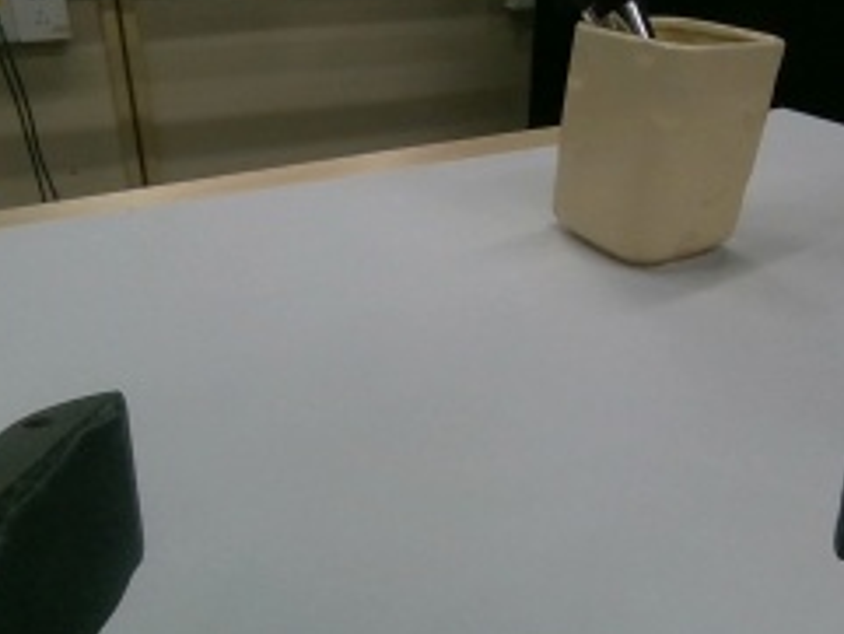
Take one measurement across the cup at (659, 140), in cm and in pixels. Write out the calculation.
True span ≈ 9.8 cm
Edges: (561, 121), (753, 159)
Span in pixels = √((753 − 561)² + (159 − 121)²) = 196 px
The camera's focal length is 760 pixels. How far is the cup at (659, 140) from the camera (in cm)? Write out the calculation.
Distance from the camera = focal length × true span / span in pixels = 760 × 9.8 / 196 = 38.0 cm
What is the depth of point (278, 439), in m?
0.265
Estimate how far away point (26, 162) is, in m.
1.349
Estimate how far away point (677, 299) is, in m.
0.367
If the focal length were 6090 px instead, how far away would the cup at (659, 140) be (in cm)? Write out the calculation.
Distance from the camera = focal length × true span / span in pixels = 6090 × 9.8 / 196 = 304.5 cm
